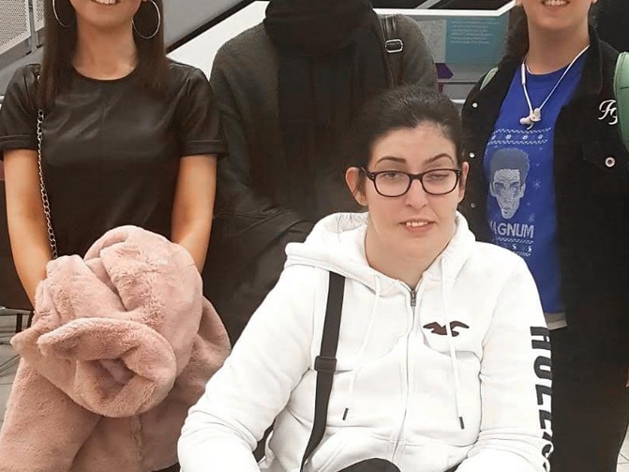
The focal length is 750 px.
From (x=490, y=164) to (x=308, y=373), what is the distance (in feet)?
1.77

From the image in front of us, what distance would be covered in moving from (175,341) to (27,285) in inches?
14.4

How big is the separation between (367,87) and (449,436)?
26.4 inches

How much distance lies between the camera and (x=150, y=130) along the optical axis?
4.64 feet

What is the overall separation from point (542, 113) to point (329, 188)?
1.42 ft

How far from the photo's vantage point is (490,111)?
1.47 meters

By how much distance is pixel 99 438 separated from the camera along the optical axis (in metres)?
1.37

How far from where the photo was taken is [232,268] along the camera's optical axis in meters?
1.50

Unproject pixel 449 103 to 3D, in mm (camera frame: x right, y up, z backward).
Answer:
(230, 225, -1261)

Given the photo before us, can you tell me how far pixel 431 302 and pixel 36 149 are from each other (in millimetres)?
786

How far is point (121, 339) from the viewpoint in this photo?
122 centimetres

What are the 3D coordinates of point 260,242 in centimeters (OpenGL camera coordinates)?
(-10, -1, -144)

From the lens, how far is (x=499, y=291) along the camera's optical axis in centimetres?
125

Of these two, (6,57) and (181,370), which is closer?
(181,370)

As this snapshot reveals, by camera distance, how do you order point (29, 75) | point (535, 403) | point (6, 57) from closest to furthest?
point (535, 403) → point (29, 75) → point (6, 57)

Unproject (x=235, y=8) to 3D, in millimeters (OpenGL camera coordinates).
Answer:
(-402, 1162, -3825)

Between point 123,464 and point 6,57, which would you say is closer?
point 123,464

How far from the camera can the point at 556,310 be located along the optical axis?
1444 millimetres

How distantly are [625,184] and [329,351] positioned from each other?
61 centimetres

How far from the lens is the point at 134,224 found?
1.44 metres

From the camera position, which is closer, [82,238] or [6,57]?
[82,238]

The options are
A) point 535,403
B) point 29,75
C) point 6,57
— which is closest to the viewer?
point 535,403

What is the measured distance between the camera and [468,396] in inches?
48.2
